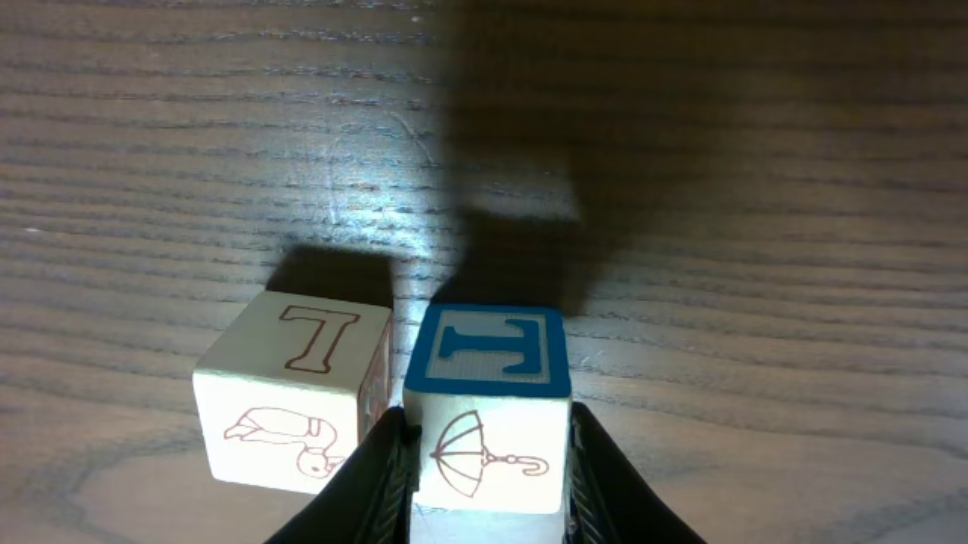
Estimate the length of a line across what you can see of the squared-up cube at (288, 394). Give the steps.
True size ≈ 3.9 cm
Endpoints: (276, 486), (303, 296)
Size in pixels = sqrt((303 - 276)^2 + (486 - 296)^2) = 192 px
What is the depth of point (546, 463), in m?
0.088
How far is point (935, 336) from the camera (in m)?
0.105
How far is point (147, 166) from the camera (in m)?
0.102
